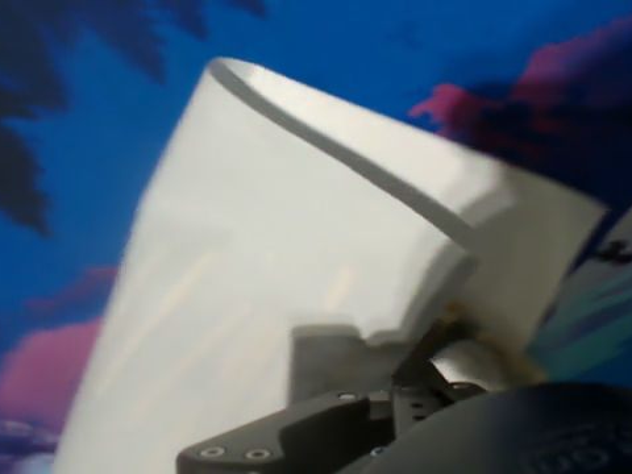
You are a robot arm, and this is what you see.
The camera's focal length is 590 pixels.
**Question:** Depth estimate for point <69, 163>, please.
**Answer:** 25.2 centimeters

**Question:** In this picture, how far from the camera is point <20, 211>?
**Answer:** 26.1 centimeters

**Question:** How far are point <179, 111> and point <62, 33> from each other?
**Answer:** 5.3 centimeters

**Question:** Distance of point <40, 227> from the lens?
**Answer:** 26.3 centimeters

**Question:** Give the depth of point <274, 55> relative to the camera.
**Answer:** 23.1 centimeters

